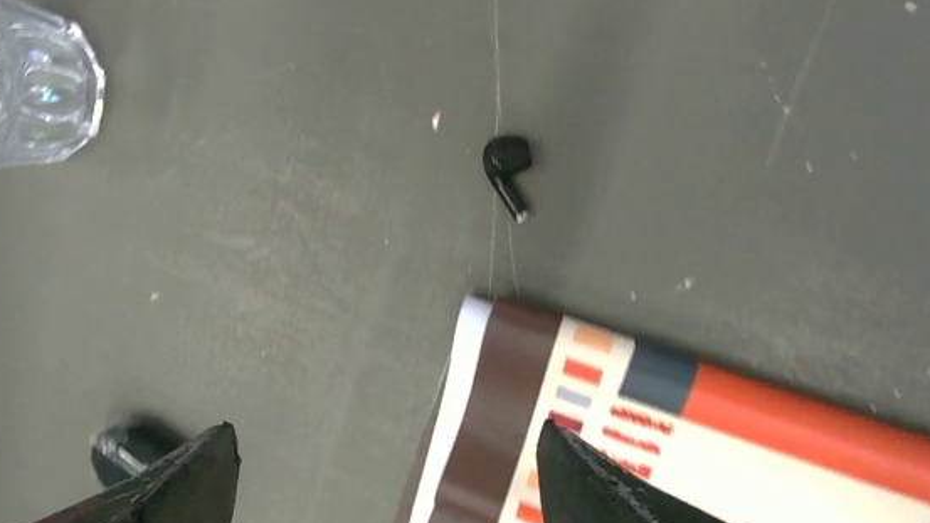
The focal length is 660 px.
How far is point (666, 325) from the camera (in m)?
0.247
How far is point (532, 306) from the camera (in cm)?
25.6
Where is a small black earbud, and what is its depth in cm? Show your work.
Position in the image: (508, 155)
Endpoints: (507, 135), (507, 207)
Apparent span = 207 - 135 = 72 px
Real span ~ 2.6 cm
Depth = focal length * real span / apparent span = 660 * 2.6 / 72 = 23.8 cm
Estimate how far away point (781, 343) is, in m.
0.236
